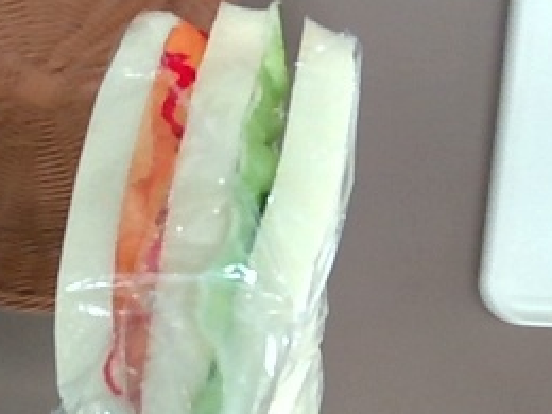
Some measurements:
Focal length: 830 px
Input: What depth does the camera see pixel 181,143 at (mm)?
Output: 149mm
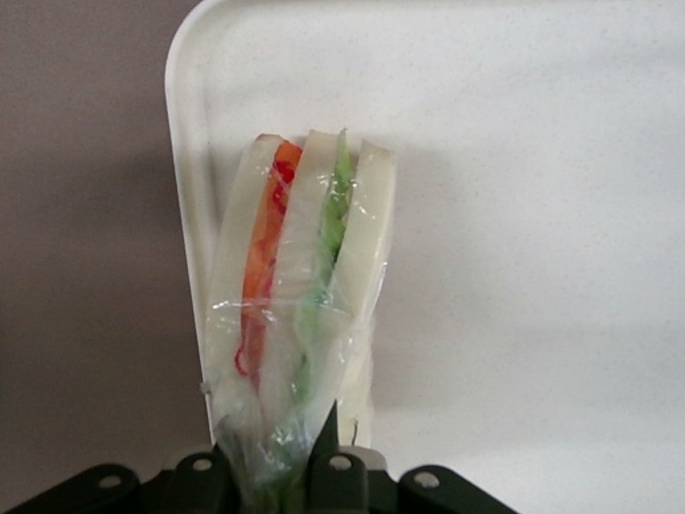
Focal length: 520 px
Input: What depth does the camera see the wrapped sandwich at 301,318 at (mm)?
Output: 138mm
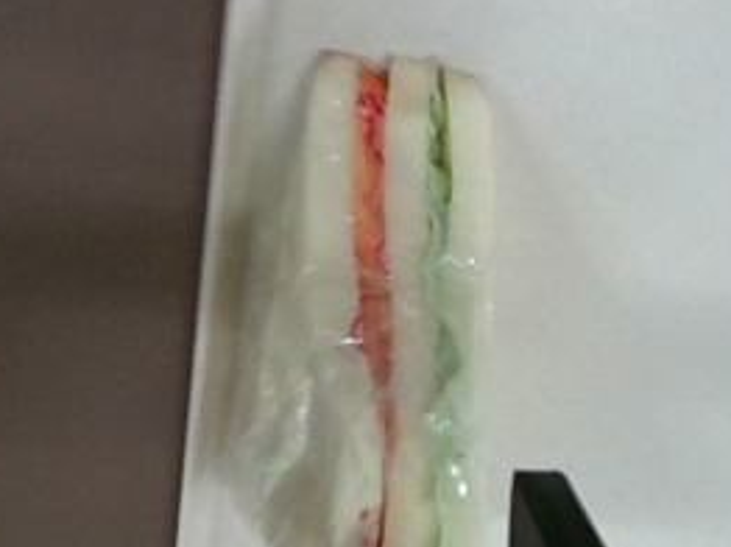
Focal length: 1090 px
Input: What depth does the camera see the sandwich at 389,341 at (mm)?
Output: 284mm
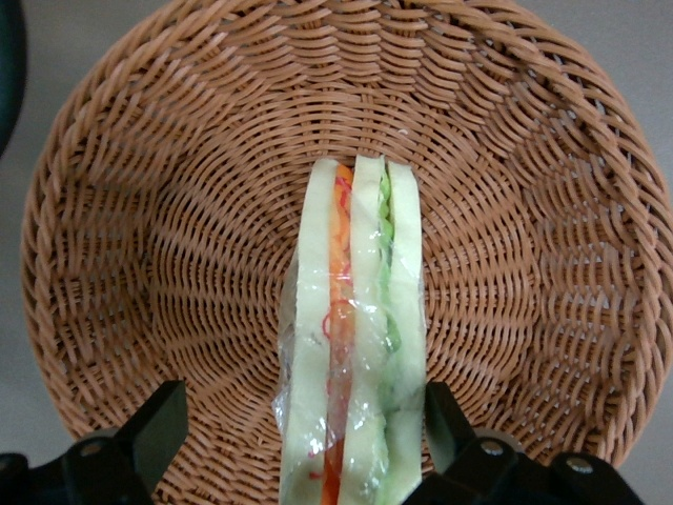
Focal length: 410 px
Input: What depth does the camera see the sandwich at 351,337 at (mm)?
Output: 142mm
